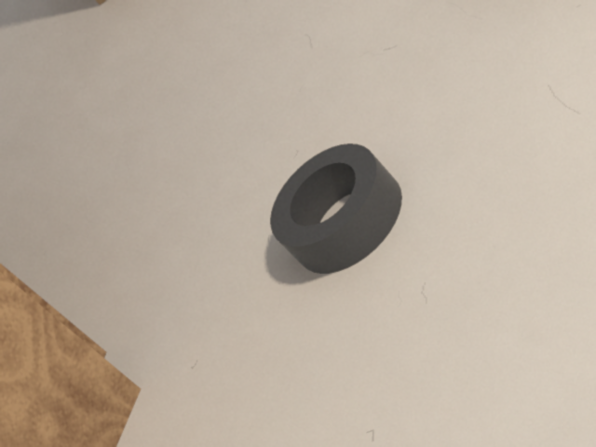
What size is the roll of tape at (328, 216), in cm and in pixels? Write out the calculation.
Actual size ≈ 5.1 cm
Edges: (291, 254), (381, 164)
Size in pixels = √((381 − 291)² + (254 − 164)²) = 127 px
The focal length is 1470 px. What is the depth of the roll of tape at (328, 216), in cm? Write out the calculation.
Depth = focal length × actual size / size in pixels = 1470 × 5.1 / 127 = 59.0 cm
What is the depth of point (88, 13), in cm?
88.0
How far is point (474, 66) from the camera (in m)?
0.617
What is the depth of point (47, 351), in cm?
58.1
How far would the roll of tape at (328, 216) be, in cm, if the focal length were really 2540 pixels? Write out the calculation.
Depth = focal length × actual size / size in pixels = 2540 × 5.1 / 127 = 102.0 cm
